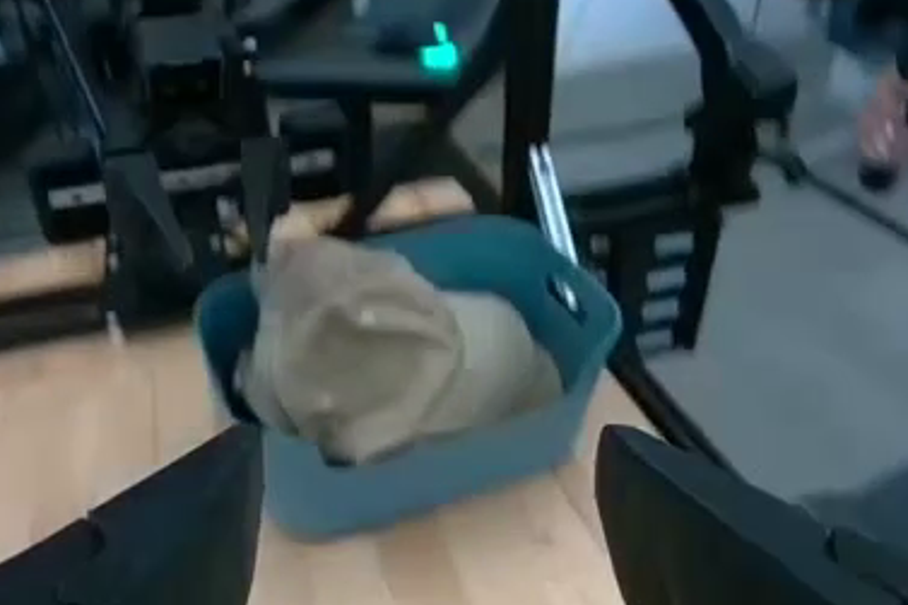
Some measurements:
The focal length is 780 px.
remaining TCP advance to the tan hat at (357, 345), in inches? 15.6 inches
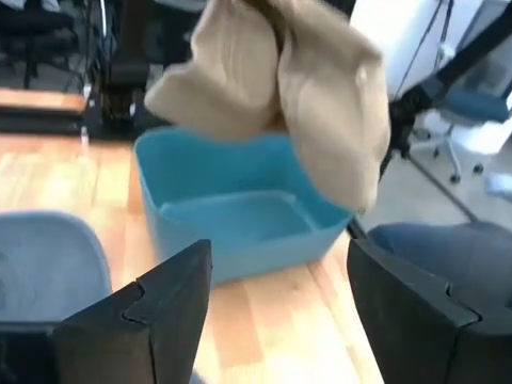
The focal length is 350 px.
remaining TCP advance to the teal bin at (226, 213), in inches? 15.8 inches
